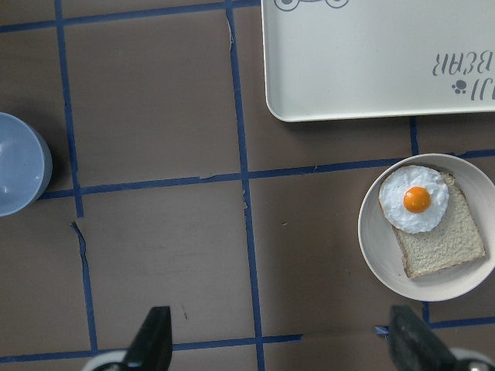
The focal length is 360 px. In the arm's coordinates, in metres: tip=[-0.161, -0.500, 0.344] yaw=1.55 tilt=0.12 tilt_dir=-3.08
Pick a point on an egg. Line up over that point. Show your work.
Egg: at (413, 196)
Where the gripper would land: (263, 228)
Error right in the picture ≈ 0.196 m
Error up in the picture ≈ 0.043 m
Picture right, in the arm's axes = (cos(yaw), sin(yaw)) = (cos(1.55), sin(1.55)) = (0.021, 1.000)
Picture up, in the arm's axes = (-sin(yaw), cos(yaw)) = (-1.000, 0.021)
Move = error right × picture right + error up × picture up = 0.196 × (0.021, 1.000) + 0.043 × (-1.000, 0.021) = (-0.039, 0.197) m
Target = tip + move = (-0.161, -0.500) + (-0.039, 0.197) = (-0.200, -0.303) m
Distance to move = √((-0.039)² + 0.197²) = 0.201 m
Lined up to begin with (within 0.02 m)? 0.201 ≥ 0.02, so no
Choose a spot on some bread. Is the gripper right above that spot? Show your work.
Bread: at (452, 243)
Where the gripper would land: (263, 228)
Error right in the picture ≈ 0.256 m
Error up in the picture ≈ -0.023 m
Picture right, in the arm's axes = (cos(yaw), sin(yaw)) = (cos(1.55), sin(1.55)) = (0.021, 1.000)
Picture up, in the arm's axes = (-sin(yaw), cos(yaw)) = (-1.000, 0.021)
Move = error right × picture right + error up × picture up = 0.256 × (0.021, 1.000) + (-0.023) × (-1.000, 0.021) = (0.028, 0.256) m
Target = tip + move = (-0.161, -0.500) + (0.028, 0.256) = (-0.133, -0.244) m
Distance to move = √(0.028² + 0.256²) = 0.258 m
Lined up (within 0.02 m)? 0.258 ≥ 0.02, so no
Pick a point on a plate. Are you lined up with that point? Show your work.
Plate: at (451, 282)
Where the gripper would land: (263, 228)
Error right in the picture ≈ 0.257 m
Error up in the picture ≈ -0.077 m
Picture right, in the arm's axes = (cos(yaw), sin(yaw)) = (cos(1.55), sin(1.55)) = (0.021, 1.000)
Picture up, in the arm's axes = (-sin(yaw), cos(yaw)) = (-1.000, 0.021)
Move = error right × picture right + error up × picture up = 0.257 × (0.021, 1.000) + (-0.077) × (-1.000, 0.021) = (0.082, 0.255) m
Target = tip + move = (-0.161, -0.500) + (0.082, 0.255) = (-0.079, -0.245) m
Distance to move = √(0.082² + 0.255²) = 0.268 m
Lined up (within 0.02 m)? 0.268 ≥ 0.02, so no
